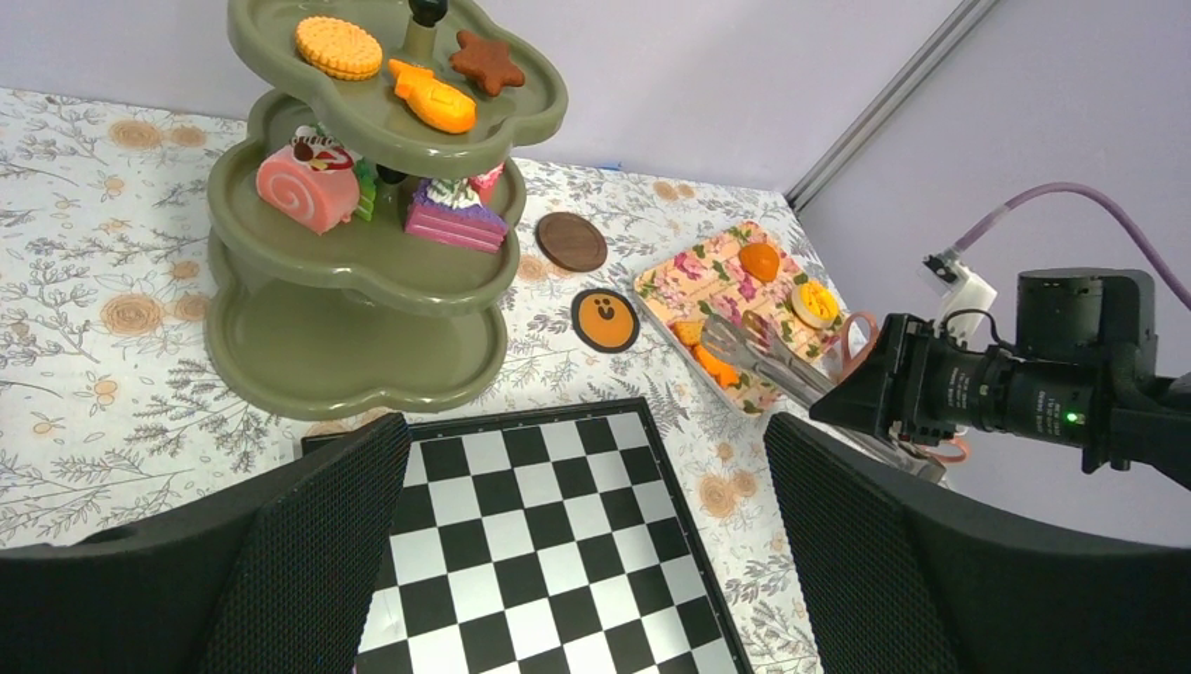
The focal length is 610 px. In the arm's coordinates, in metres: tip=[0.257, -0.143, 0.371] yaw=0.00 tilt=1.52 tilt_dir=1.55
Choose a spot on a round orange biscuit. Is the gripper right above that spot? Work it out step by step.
Round orange biscuit: at (336, 45)
Where the gripper would land: (380, 653)
Error right in the image ≈ -0.119 m
Error up in the image ≈ 0.270 m
Image right, in the arm's axes = (cos(yaw), sin(yaw)) = (cos(0.00), sin(0.00)) = (1.000, 0.000)
Image up, in the arm's axes = (-sin(yaw), cos(yaw)) = (0.000, 1.000)
Move = error right * image right + error up * image up = -0.119 * (1.000, 0.000) + 0.270 * (0.000, 1.000) = (-0.119, 0.270) m
Target = tip + move = (0.257, -0.143) + (-0.119, 0.270) = (0.138, 0.127) m
Distance to move = sqrt((-0.119)^2 + 0.270^2) = 0.295 m
Lined up (within 0.02 m)? 0.295 >= 0.02, so no
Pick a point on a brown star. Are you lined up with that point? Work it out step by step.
Brown star: at (482, 62)
Where the gripper would land: (380, 653)
Error right in the image ≈ -0.038 m (measured in the arm's xy plane; from this camera angle, the point appears right of the landing spot)
Error up in the image ≈ 0.307 m
Image right, in the arm's axes = (cos(yaw), sin(yaw)) = (cos(0.00), sin(0.00)) = (1.000, 0.000)
Image up, in the arm's axes = (-sin(yaw), cos(yaw)) = (0.000, 1.000)
Move = error right * image right + error up * image up = -0.038 * (1.000, 0.000) + 0.307 * (0.000, 1.000) = (-0.038, 0.307) m
Target = tip + move = (0.257, -0.143) + (-0.038, 0.307) = (0.219, 0.164) m
Distance to move = sqrt((-0.038)^2 + 0.307^2) = 0.309 m
Lined up (within 0.02 m)? 0.309 >= 0.02, so no
